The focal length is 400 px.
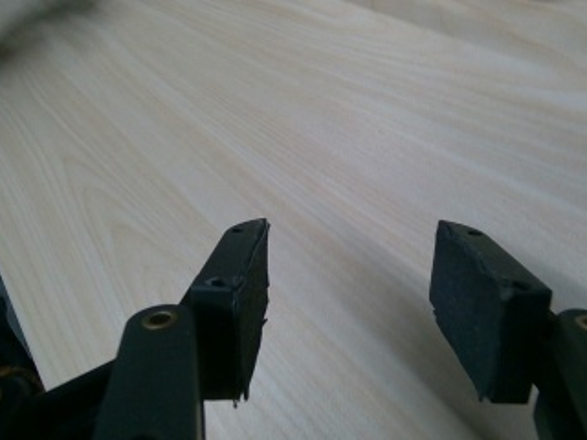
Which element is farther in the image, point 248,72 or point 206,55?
point 206,55

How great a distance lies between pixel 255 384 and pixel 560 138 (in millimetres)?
139

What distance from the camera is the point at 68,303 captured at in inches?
8.01

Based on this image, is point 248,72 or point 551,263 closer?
point 551,263

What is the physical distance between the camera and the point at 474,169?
144 mm

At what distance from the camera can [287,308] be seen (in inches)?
5.99

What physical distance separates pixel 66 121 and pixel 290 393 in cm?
25.0

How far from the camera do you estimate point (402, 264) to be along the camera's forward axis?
14.0 centimetres

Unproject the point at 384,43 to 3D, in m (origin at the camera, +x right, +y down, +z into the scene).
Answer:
(0.044, -0.085, 0.189)

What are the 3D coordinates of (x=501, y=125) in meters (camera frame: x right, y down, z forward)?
(0.078, -0.036, 0.146)

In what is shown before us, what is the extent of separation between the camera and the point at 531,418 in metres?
0.102

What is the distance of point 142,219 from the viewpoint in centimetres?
20.8

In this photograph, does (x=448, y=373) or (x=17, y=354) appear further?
(x=17, y=354)

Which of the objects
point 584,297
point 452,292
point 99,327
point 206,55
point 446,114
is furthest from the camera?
point 206,55

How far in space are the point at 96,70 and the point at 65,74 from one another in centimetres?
3.8

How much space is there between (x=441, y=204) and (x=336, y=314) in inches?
2.17

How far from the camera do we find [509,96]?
0.150 m

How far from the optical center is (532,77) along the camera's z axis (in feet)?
0.488

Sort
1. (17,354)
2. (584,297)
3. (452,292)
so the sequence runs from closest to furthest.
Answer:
1. (452,292)
2. (584,297)
3. (17,354)

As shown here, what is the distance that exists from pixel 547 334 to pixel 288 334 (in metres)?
0.096

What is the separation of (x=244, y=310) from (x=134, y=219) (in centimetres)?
15.4

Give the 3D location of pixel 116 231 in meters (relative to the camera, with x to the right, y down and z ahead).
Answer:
(-0.092, 0.006, 0.212)

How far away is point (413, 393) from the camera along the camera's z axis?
0.122 meters
